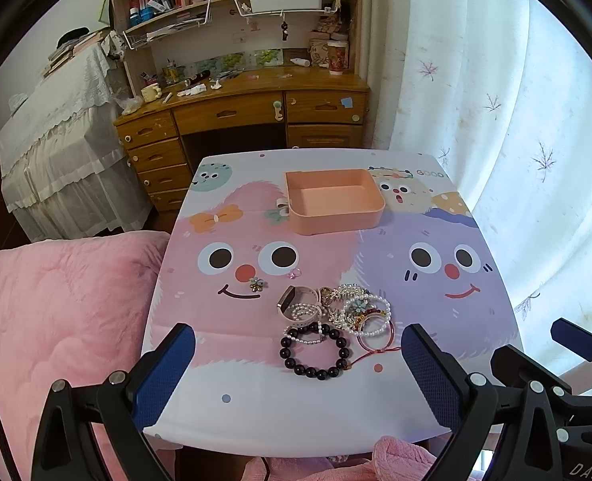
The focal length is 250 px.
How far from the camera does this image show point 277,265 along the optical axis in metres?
0.408

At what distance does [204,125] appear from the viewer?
37.66 inches

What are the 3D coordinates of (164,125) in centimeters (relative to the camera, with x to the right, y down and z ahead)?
(-59.8, -54.0, 92.7)

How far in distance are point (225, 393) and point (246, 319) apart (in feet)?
0.386

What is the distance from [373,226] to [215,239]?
0.299 meters

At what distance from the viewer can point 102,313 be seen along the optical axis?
1.591 feet

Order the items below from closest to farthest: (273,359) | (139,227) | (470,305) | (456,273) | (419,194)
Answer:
(273,359)
(470,305)
(456,273)
(419,194)
(139,227)

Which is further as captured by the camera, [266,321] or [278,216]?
[278,216]

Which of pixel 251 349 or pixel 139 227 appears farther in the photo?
pixel 139 227

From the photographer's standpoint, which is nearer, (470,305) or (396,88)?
(470,305)

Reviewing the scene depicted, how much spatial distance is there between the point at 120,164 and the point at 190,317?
1.204 m

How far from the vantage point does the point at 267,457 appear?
0.226m

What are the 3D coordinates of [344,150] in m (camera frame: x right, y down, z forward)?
(0.130, -0.245, 0.626)

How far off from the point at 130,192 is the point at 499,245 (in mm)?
1623

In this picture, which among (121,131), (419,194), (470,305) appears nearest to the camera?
(470,305)

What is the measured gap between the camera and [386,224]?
45.7cm

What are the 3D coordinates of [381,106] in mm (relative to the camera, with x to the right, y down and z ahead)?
(314, -499, 769)

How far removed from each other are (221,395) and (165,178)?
3.961 feet

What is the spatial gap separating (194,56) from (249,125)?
0.740 m

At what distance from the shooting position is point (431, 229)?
17.54 inches

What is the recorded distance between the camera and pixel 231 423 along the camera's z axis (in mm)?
253

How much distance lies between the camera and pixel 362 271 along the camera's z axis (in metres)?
0.394

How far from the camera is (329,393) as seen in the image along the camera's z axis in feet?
0.915
